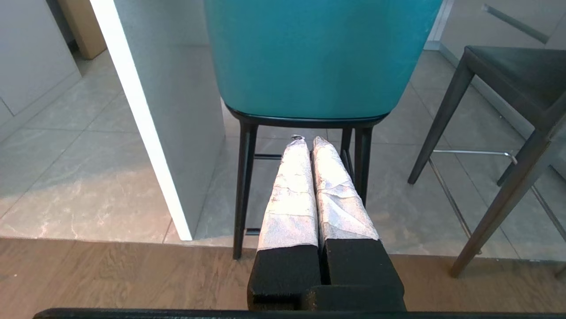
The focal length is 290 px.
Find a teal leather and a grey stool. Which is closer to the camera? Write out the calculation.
Teal leather: at (315, 58), depth ≈ 47.3 cm
Grey stool: at (523, 72), depth ≈ 73.4 cm
Comparison: 47.3 < 73.4
Closer to the camera: teal leather
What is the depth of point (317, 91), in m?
0.53
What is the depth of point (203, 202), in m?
1.11
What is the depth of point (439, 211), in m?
1.14
